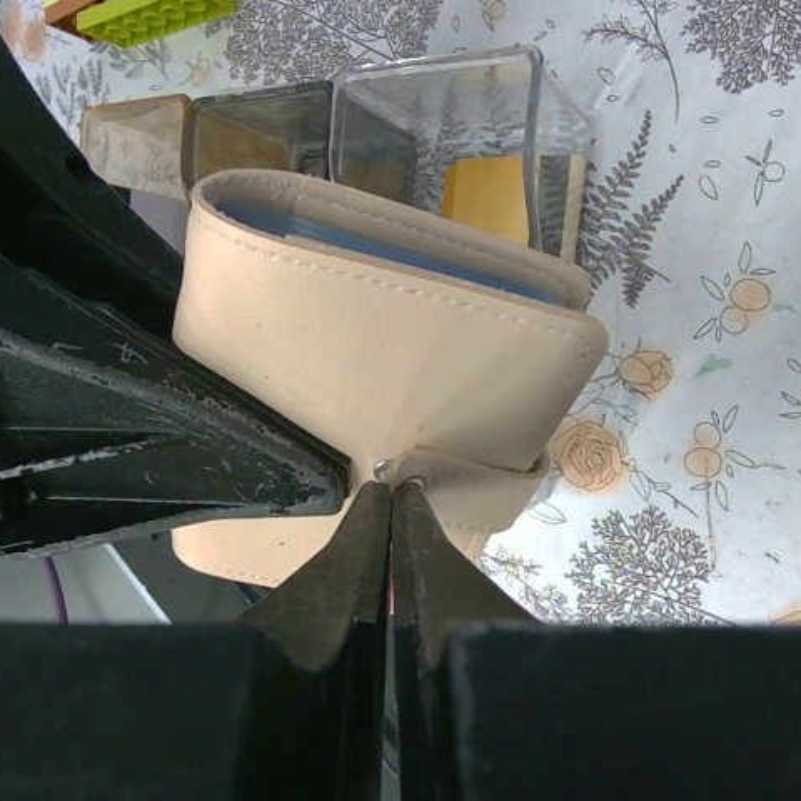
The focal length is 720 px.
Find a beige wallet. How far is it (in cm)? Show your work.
Location: (421, 366)
Edge pixels: (187, 248), (556, 427)
Size in the image = √((556 − 187)² + (427 − 248)²) = 410 px
Real size ≈ 7.4 cm
Distance = focal length × real size ÷ size in the image = 720 × 7.4 ÷ 410 = 13.0 cm
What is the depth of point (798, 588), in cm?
24.5
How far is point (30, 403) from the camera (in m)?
0.14
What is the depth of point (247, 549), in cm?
17.6
